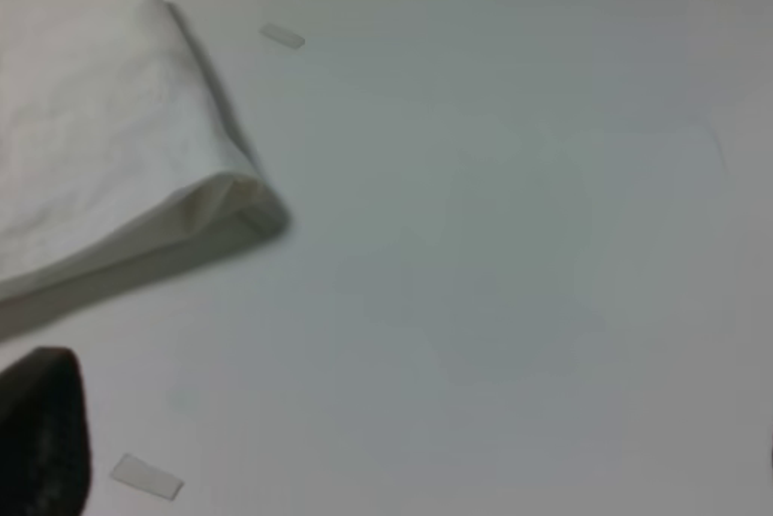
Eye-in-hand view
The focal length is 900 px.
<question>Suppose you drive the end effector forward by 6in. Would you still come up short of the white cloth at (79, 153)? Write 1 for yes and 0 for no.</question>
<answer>1</answer>
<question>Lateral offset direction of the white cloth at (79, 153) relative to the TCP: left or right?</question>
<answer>The answer is left.</answer>
